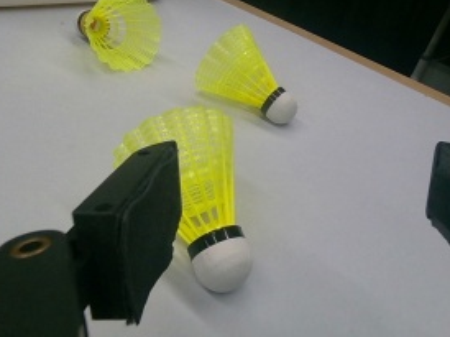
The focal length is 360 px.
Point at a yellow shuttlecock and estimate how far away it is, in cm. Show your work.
Position in the image: (120, 23)
Edge pixels: (95, 50), (155, 9)
Size in pixels = sqrt((155 - 95)**2 + (50 - 9)**2) = 73 px
Actual size ~ 6.1 cm
Depth = focal length * actual size / size in pixels = 360 * 6.1 / 73 = 30.1 cm
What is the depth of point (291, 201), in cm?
22.6
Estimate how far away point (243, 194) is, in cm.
22.0
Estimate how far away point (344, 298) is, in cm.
17.7
